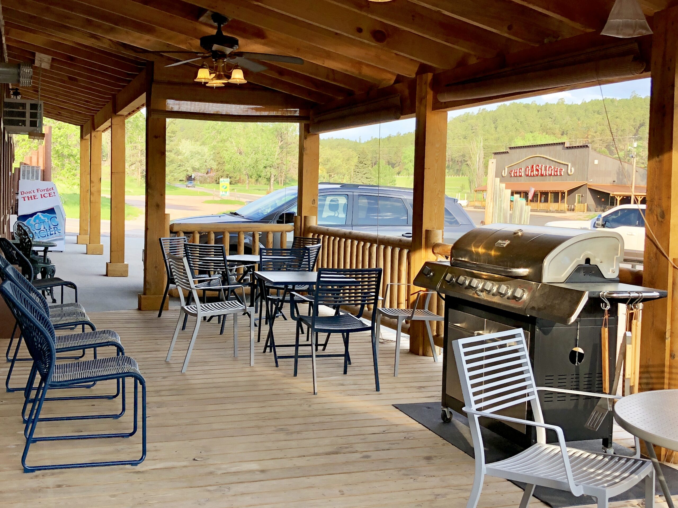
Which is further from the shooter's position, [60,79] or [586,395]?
[60,79]

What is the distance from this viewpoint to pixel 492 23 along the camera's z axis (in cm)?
448

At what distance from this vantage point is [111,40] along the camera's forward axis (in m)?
7.08

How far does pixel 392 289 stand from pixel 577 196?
2096mm

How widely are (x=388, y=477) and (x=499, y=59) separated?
10.1 feet

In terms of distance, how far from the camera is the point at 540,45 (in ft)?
14.7

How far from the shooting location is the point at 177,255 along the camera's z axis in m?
5.74

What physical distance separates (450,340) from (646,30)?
1.99 m

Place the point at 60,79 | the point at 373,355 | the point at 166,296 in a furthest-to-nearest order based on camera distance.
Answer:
the point at 60,79
the point at 166,296
the point at 373,355

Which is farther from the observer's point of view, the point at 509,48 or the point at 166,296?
the point at 166,296

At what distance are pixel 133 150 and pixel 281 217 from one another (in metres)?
19.2

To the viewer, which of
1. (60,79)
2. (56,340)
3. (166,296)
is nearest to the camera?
(56,340)

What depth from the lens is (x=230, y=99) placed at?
789 cm

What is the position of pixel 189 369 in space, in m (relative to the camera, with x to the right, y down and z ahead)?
(-1.14, 0.88, 5.17)

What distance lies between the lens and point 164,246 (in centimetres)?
700

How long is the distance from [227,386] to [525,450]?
8.31ft

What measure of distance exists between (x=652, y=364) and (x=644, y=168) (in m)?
2.33

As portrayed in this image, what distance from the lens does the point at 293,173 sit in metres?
25.7

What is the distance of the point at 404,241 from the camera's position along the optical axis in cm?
635

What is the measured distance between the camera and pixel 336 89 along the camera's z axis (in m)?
7.57

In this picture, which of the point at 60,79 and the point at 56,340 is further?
the point at 60,79

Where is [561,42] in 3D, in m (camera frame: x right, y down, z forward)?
(1.41, -1.34, 4.28)

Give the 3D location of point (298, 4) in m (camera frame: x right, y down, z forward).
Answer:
(-0.30, -1.90, 5.14)
